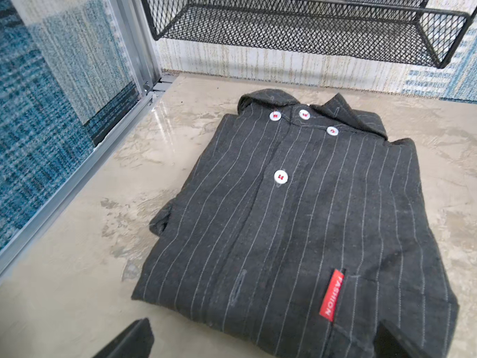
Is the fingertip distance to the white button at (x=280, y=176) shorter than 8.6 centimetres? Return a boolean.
false
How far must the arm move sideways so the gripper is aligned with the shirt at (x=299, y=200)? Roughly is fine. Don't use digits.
three centimetres to the right
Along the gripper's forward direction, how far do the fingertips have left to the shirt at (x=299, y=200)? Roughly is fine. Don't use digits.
ten centimetres
